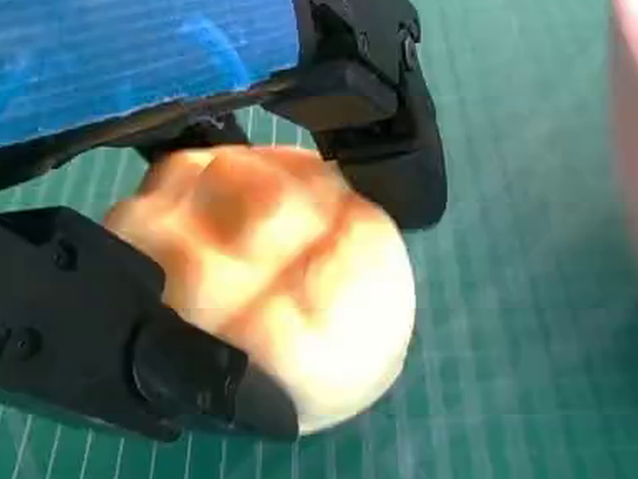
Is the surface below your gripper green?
Yes, the surface below is green.
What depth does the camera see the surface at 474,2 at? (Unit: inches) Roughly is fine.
about 12 inches
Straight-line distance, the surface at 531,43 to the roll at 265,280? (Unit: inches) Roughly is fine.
about 8 inches
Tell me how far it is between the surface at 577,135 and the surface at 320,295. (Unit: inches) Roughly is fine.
about 6 inches
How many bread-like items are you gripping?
You are gripping one bread-like item.
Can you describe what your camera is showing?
Black gripper fingers are holding a round, golden and cream bread-like item above a green surface with pale lines, with a blue part at the upper left and a blurry pink shape at the right edge.
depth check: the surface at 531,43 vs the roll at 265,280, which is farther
the surface at 531,43
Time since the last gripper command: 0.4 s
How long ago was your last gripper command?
Your last gripper command was 0.4 s ago.
